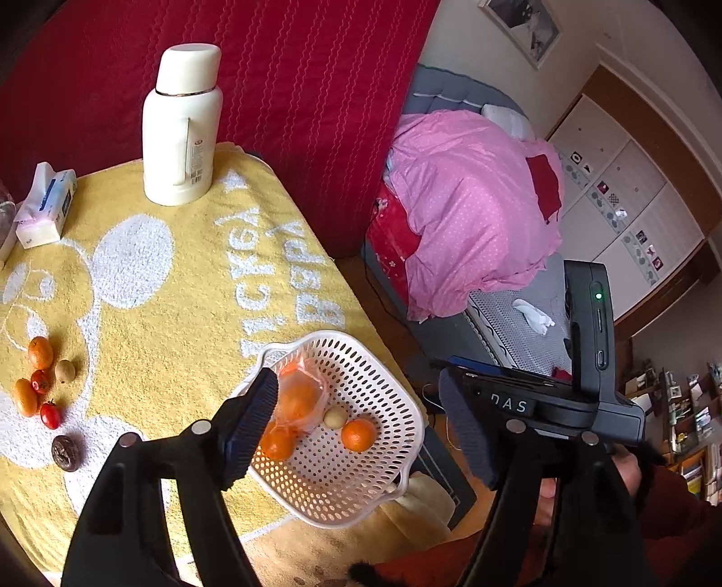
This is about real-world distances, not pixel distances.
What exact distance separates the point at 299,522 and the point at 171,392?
0.633ft

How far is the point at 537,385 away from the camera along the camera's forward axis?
13.0 cm

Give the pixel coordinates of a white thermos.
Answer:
(181, 127)

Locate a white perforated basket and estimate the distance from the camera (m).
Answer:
(409,409), 0.277 m

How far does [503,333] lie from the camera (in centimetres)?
105.1

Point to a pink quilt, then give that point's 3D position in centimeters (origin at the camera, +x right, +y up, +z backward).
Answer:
[474,217], at (45.0, 31.3, -97.7)

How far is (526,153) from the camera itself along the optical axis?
139.1 centimetres

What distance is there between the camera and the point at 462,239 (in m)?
1.024

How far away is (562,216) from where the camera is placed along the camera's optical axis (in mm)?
2688

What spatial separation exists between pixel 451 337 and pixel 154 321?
1.133 metres

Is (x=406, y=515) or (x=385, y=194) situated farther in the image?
(x=385, y=194)

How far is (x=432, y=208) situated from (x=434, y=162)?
225 millimetres

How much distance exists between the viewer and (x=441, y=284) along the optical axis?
1089mm

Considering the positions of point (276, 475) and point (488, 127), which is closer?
point (276, 475)

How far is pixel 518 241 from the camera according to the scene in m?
1.028

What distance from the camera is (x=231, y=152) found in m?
0.458

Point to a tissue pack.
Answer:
(43, 206)

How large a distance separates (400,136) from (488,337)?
1041 millimetres

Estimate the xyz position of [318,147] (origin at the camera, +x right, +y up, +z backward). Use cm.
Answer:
(-14.7, 56.3, -92.6)

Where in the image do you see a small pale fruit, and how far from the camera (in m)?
[335,416], 0.286 m

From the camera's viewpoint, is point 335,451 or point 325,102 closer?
point 335,451

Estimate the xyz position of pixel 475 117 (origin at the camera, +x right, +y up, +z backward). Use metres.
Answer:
(0.657, 1.011, -1.214)
